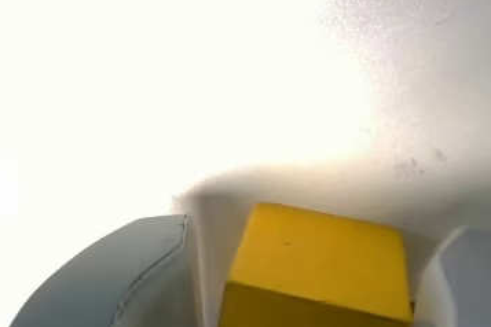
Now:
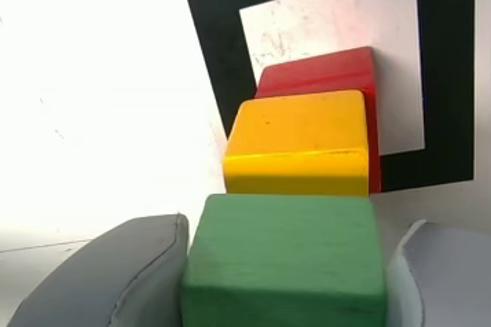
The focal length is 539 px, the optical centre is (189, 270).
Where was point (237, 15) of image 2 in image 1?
out of view
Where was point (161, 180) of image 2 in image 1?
out of view
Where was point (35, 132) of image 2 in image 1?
out of view
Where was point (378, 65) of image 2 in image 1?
out of view
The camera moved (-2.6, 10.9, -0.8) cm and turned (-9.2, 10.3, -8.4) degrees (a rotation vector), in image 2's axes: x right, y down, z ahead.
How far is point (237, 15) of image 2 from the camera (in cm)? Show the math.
Same point in image 1: out of view, so can't triangulate
Depth ≈ 20.1 cm
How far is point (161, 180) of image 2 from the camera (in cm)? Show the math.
Same point in image 1: out of view, so can't triangulate
Depth ≈ 25.5 cm
